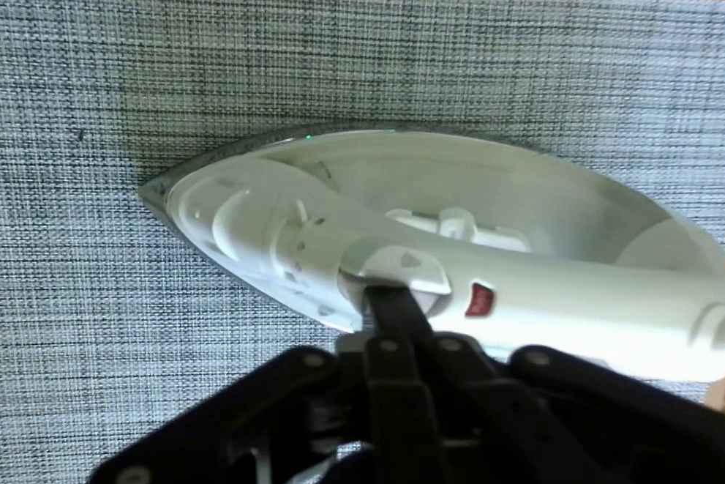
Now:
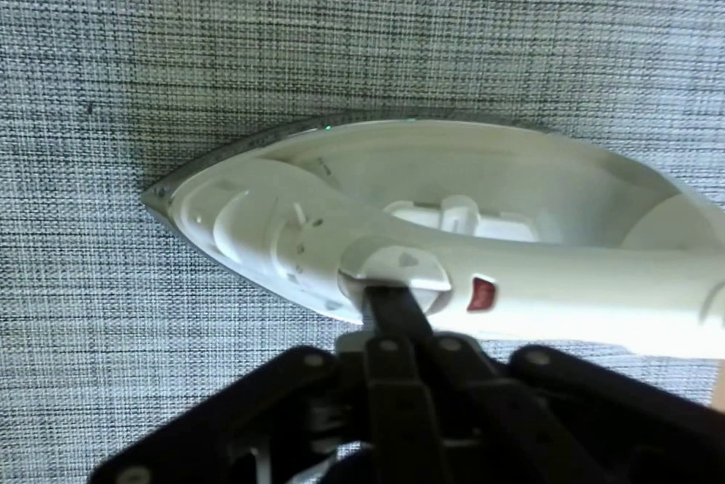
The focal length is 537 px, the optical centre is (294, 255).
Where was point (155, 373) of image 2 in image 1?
[148, 398]
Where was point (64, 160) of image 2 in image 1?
[55, 187]
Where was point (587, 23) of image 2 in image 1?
[567, 46]
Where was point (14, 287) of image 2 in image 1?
[5, 314]
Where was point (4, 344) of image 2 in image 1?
out of view
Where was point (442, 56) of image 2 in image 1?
[428, 79]
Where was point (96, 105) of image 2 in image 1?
[86, 132]
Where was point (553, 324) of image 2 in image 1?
moved
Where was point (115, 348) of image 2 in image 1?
[107, 373]
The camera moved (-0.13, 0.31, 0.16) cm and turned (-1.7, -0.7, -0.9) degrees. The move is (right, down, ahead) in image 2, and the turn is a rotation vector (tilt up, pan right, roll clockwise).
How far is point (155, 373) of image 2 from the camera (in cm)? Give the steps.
In image 1: (148, 398)
Lens distortion: small
With the camera's turn undone = (148, 398) rotated by (1.7, 0.7, 0.9) degrees = (154, 378)
Shift in y = 378 − 373 = 5 px, too small to triangulate
Depth ≈ 29.9 cm
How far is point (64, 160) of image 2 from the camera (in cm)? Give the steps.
In image 1: (55, 187)
Lens distortion: small
With the camera's turn undone = (55, 187) rotated by (1.7, 0.7, 0.9) degrees = (63, 167)
Shift in y = 167 − 160 = 7 px, too small to triangulate
Depth ≈ 26.3 cm
